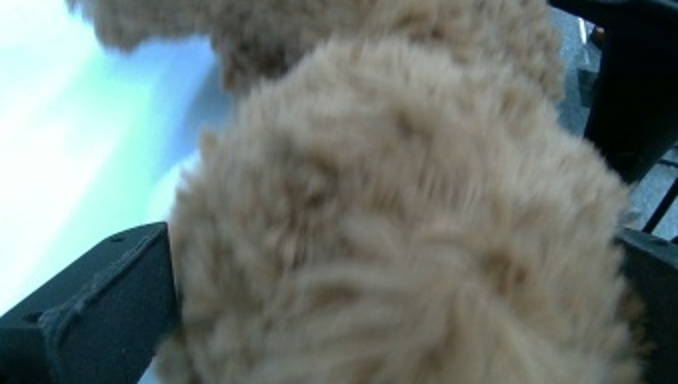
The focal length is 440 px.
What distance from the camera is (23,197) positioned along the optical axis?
19.3cm

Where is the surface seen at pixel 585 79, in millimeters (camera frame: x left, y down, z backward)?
(-735, -337, -1307)

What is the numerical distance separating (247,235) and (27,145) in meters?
0.188

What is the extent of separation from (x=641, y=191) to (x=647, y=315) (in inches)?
47.53

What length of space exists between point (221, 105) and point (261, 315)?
180 mm

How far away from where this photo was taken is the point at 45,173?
20.1 centimetres

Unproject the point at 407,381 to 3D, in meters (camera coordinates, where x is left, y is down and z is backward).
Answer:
(-0.010, 0.028, -0.063)

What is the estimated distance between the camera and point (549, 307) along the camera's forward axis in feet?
0.230

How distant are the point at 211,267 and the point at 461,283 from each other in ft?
0.150

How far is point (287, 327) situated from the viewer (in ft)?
0.235

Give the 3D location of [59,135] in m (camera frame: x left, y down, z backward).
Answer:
(0.138, -0.028, -0.213)

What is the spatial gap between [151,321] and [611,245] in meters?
0.088

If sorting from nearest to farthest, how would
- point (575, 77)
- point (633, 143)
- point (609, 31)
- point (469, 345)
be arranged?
point (469, 345) → point (609, 31) → point (633, 143) → point (575, 77)

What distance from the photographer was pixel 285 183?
0.080m

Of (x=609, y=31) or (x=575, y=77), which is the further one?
(x=575, y=77)

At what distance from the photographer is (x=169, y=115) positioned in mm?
227

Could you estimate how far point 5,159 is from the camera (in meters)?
0.203

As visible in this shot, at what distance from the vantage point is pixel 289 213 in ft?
0.257

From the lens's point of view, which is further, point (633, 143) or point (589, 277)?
point (633, 143)

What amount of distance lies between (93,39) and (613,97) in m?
0.369

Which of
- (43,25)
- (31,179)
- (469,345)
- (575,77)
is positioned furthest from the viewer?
(575,77)

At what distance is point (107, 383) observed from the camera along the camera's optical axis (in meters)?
0.067

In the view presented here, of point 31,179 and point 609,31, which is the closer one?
point 31,179
